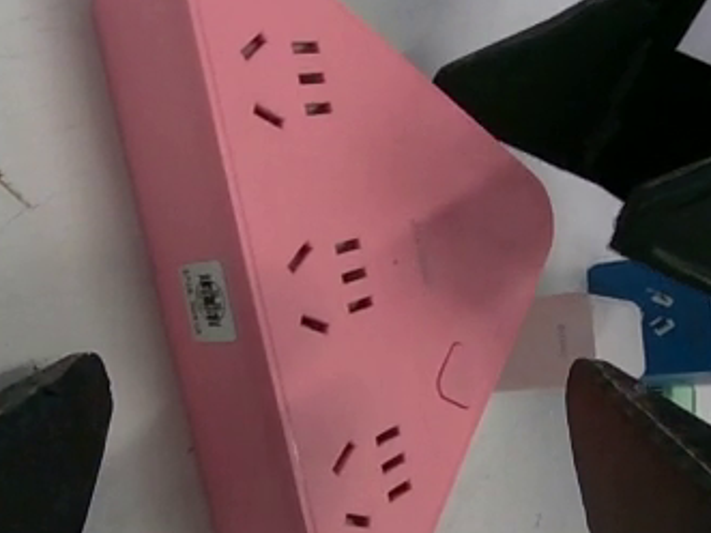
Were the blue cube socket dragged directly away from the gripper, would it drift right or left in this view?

Right

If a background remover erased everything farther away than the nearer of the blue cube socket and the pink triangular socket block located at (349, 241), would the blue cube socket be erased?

Yes

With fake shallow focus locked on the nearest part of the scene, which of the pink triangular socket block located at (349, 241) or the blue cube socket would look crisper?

The pink triangular socket block

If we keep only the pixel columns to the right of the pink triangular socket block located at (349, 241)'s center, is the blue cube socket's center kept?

Yes

